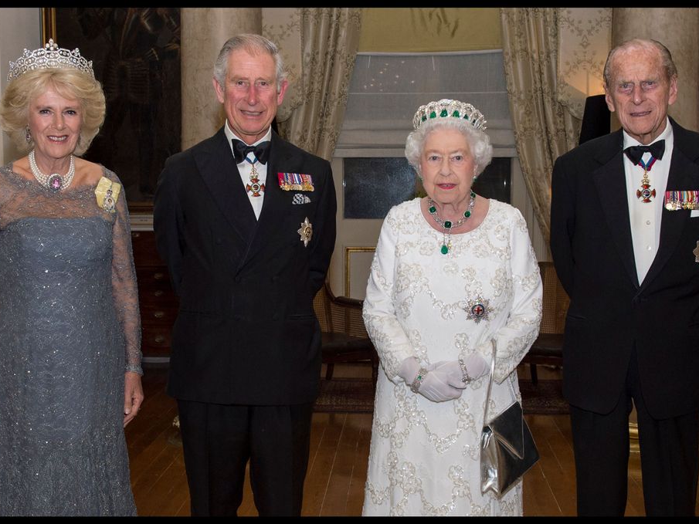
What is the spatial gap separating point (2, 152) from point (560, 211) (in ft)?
11.2

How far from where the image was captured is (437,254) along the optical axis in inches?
102

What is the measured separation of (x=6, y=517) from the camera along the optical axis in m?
2.47

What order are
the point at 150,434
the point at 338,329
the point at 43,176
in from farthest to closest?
the point at 338,329
the point at 150,434
the point at 43,176

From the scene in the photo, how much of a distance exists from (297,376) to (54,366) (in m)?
0.74

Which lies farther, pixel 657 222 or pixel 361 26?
pixel 361 26

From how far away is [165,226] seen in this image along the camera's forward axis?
267 centimetres

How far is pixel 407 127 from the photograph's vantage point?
7674 millimetres

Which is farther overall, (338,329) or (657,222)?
(338,329)

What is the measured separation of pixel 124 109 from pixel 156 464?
13.0 feet

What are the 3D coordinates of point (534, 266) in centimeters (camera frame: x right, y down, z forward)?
(60, 2, 265)

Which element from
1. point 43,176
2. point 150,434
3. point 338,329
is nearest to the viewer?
point 43,176

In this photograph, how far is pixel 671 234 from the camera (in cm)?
256

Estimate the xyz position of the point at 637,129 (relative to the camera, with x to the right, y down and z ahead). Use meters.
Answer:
(0.92, -0.42, 2.60)

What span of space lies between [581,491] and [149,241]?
16.3ft

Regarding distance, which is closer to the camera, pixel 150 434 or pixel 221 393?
pixel 221 393

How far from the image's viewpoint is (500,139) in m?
7.63

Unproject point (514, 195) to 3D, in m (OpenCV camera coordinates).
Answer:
(1.57, -0.63, 7.78)

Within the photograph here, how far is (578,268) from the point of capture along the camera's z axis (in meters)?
2.70

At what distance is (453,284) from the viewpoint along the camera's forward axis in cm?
257

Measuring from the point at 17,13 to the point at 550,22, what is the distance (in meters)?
4.50

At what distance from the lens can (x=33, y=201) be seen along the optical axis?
2.49 meters

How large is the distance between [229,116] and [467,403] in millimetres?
1198
